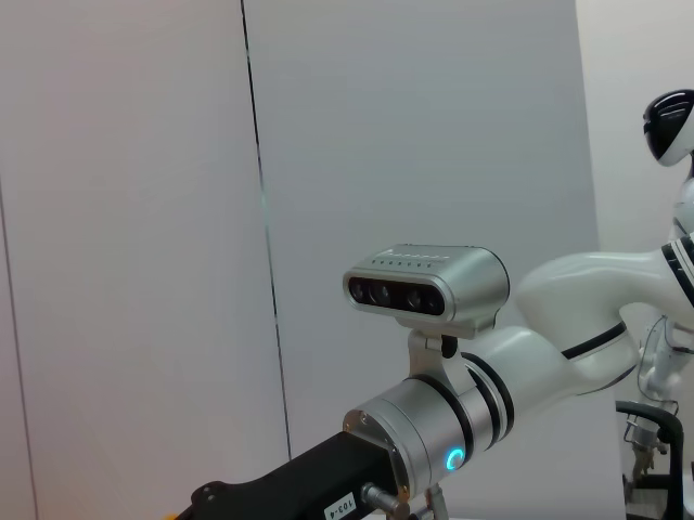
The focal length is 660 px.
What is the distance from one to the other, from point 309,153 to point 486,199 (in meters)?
0.23

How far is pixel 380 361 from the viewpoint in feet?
2.70

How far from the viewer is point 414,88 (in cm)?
79.8

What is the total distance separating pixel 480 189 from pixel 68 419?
50.3cm

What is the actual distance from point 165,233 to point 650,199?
2.15m

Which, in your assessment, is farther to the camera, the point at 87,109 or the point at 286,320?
the point at 286,320

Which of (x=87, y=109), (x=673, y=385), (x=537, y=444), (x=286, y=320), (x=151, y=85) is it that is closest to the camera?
(x=87, y=109)

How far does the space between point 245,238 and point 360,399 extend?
0.25 metres

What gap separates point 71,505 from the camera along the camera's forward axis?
1.701ft

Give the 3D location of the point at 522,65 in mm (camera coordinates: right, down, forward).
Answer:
(208, -226, 760)

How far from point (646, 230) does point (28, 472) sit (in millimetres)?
2329

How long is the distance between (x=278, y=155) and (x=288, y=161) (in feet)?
0.06

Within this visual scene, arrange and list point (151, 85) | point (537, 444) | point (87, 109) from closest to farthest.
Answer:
point (87, 109)
point (151, 85)
point (537, 444)

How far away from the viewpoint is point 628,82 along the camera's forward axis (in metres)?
2.38

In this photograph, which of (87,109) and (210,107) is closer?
(87,109)

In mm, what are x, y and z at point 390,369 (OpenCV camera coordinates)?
(64, 133, 818)

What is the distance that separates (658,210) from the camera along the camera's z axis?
2.37m

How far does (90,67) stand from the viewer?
1.929 ft

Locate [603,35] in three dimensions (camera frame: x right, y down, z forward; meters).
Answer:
(0.947, -0.819, 2.394)

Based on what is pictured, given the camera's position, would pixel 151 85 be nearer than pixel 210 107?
Yes

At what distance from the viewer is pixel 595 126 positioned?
7.945 feet

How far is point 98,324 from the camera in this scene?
1.848 feet

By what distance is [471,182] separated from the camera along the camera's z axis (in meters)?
0.78
